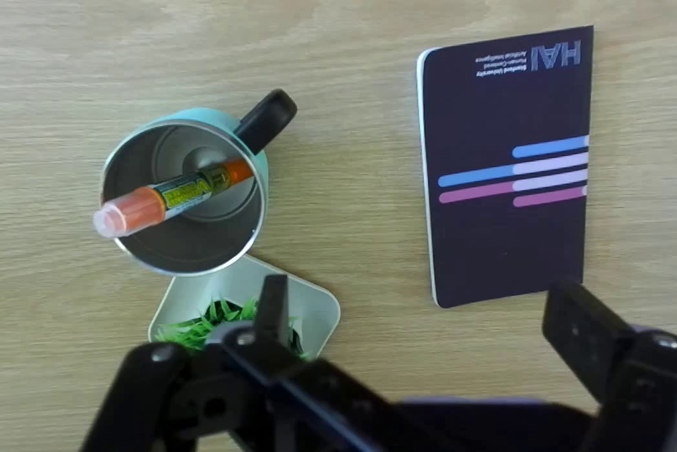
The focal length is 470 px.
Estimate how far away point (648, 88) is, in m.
0.37
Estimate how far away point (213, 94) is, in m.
0.34
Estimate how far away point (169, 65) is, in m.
0.34
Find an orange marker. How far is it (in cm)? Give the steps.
Pixel: (183, 195)
Endpoints: (167, 181), (179, 213)
Size in pixels = √((179 − 167)² + (213 − 181)²) = 34 px
Physical size ≈ 1.9 cm
Distance = focal length × physical size ÷ size in pixels = 470 × 1.9 ÷ 34 = 26.3 cm
